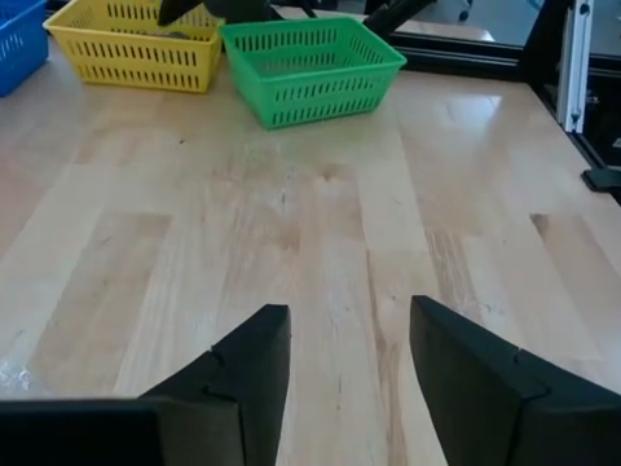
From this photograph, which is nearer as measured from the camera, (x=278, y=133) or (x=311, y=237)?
(x=311, y=237)

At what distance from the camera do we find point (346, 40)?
0.469 m

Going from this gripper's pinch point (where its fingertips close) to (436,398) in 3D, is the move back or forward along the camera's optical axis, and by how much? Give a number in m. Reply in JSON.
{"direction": "back", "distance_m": 0.021}

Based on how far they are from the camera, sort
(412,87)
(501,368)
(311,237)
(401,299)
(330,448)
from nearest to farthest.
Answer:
(501,368)
(330,448)
(401,299)
(311,237)
(412,87)

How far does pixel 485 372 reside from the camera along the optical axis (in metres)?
0.068

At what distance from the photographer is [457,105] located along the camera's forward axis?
1.520 feet

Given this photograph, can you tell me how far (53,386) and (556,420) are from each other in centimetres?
23.1

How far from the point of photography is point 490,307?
0.890ft

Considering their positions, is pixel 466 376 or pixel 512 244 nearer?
pixel 466 376

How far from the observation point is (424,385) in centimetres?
9.4

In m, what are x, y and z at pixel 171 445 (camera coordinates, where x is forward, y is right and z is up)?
(0.038, -0.013, -0.019)

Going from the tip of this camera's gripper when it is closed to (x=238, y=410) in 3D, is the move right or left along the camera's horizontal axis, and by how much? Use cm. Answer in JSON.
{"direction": "left", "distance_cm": 2.0}

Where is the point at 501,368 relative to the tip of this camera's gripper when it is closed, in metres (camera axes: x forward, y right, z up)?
(-0.042, 0.021, -0.001)

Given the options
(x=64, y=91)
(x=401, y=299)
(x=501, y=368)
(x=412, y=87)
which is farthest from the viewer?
(x=412, y=87)

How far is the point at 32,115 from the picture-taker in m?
0.371

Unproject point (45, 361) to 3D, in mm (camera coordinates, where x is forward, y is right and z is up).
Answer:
(218, -140, -68)

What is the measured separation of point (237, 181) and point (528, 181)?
25.6 centimetres

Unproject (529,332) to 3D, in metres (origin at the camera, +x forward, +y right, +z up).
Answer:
(0.261, 0.138, -0.062)

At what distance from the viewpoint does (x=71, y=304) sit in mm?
243

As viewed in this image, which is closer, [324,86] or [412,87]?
[324,86]

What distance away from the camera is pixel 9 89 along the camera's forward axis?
1.276ft

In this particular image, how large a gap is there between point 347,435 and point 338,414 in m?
0.011

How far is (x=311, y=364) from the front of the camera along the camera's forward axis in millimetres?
232

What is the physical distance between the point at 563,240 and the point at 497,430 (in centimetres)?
30.9

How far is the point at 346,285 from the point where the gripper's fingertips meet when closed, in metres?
0.164

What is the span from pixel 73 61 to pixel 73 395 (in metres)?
0.330

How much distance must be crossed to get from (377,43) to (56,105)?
31.5cm
